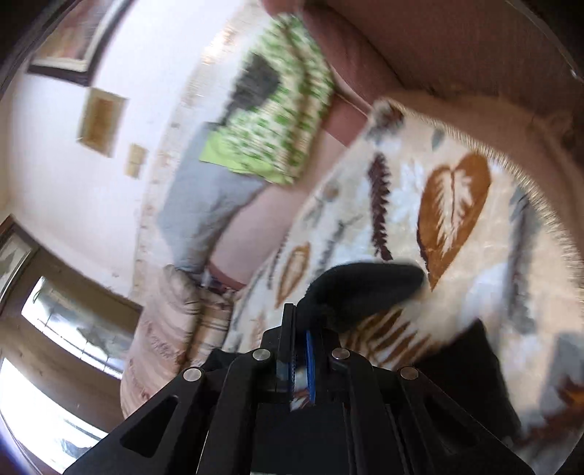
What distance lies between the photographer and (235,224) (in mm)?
715

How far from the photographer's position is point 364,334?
0.796 feet

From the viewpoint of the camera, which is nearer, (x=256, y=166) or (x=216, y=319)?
(x=256, y=166)

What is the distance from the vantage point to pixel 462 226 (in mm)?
196

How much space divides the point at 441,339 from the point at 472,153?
228 millimetres

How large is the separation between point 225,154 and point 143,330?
0.70 metres

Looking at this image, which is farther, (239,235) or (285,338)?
(239,235)

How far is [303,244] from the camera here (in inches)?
20.88

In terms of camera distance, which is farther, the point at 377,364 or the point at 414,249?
the point at 414,249

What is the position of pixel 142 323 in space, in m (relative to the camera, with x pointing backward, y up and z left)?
(-0.708, -0.288, 0.618)

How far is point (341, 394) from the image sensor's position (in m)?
0.06

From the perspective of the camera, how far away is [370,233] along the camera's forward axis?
1.103 ft

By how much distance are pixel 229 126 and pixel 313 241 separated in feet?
1.31

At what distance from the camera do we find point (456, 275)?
0.18m

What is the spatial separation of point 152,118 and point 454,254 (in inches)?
42.38

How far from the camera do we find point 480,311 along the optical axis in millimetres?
144

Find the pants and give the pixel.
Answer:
[365,289]

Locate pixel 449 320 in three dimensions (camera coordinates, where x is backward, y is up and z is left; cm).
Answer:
(-17.2, -6.7, -14.5)
